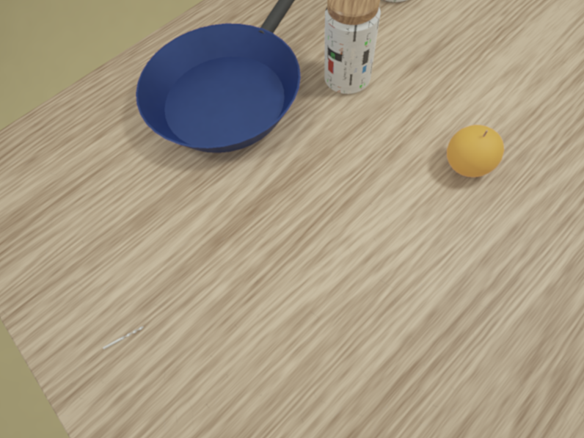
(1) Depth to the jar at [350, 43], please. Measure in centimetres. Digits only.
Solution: 49.5
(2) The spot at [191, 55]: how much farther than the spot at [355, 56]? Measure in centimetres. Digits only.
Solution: 10.2
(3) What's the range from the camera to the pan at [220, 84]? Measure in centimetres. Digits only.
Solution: 60.4
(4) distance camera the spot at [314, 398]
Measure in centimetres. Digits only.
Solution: 40.5
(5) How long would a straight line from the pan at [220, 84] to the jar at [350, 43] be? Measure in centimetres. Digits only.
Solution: 21.8
